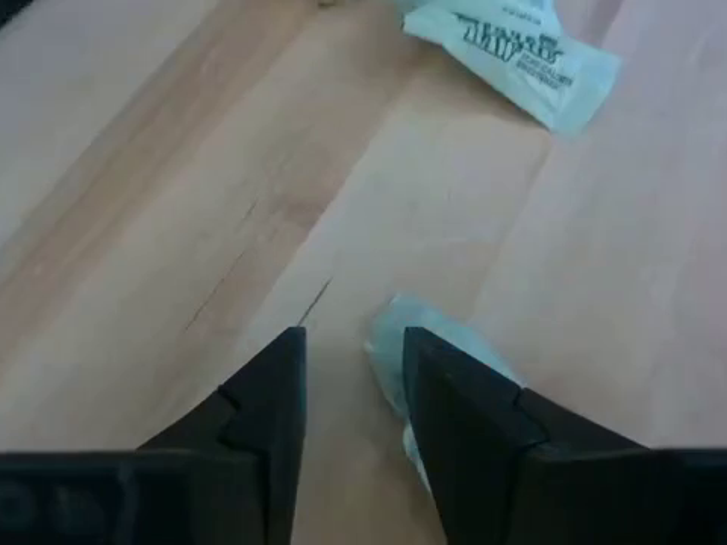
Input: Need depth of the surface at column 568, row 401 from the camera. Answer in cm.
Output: It's roughly 11.6 cm from the lens.
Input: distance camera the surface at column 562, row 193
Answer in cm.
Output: Around 14.1 cm.
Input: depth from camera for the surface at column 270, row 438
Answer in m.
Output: It's roughly 0.064 m from the lens.
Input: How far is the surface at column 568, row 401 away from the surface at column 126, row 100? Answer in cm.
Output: Best guess: 15.2 cm.
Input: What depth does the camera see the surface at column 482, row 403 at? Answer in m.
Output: I'd estimate 0.073 m.
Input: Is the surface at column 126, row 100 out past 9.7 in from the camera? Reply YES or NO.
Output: NO
